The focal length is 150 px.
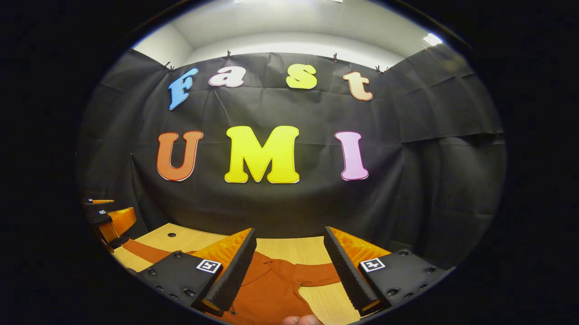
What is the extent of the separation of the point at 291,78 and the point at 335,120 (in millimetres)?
417

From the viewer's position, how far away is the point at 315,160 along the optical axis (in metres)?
0.72

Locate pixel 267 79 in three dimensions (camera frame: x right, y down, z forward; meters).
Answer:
(-0.141, -0.589, 0.721)

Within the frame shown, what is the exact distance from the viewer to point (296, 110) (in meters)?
0.73

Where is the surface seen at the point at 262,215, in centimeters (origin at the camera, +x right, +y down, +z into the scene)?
(-14.4, 28.3, 68.9)

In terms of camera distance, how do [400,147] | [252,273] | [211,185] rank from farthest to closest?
1. [400,147]
2. [211,185]
3. [252,273]

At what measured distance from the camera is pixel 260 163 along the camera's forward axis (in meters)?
0.68

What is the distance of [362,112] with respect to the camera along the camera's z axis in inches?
31.23

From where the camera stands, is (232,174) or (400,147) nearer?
(232,174)

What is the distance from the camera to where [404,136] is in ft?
2.47

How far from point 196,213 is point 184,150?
1.314 ft

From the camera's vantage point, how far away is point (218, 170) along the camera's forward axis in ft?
2.16

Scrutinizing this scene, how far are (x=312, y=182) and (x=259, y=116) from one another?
47.0 centimetres

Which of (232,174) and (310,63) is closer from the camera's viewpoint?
(232,174)

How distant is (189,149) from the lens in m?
0.63

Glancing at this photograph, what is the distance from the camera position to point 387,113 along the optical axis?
2.640ft

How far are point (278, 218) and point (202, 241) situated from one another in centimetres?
43.6

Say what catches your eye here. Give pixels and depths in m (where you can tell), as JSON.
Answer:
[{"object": "sleeve", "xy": [316, 273], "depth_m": 0.372}, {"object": "shirt", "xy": [271, 288]}]
